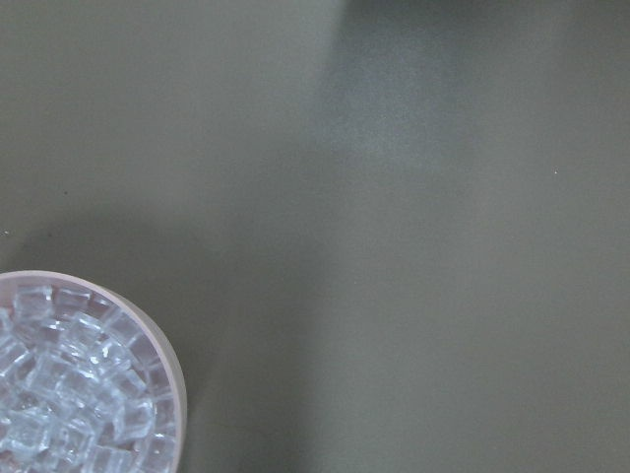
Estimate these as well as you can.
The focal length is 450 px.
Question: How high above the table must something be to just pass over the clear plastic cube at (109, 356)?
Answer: 6.4cm

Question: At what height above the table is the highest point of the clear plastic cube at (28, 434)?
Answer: 6.7cm

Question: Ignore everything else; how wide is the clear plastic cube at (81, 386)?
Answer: 2.6cm

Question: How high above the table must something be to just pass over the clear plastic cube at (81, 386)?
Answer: 6.0cm

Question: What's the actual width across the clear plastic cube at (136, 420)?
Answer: 2.9cm

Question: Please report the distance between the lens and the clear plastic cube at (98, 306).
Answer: 32.7cm

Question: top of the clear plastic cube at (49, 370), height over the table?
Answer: 6.0cm

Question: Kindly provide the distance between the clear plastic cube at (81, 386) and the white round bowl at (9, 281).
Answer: 8.8cm

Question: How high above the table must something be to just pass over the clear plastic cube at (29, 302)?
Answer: 7.0cm

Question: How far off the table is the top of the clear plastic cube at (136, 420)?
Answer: 6.0cm

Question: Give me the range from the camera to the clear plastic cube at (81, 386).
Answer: 32.4cm

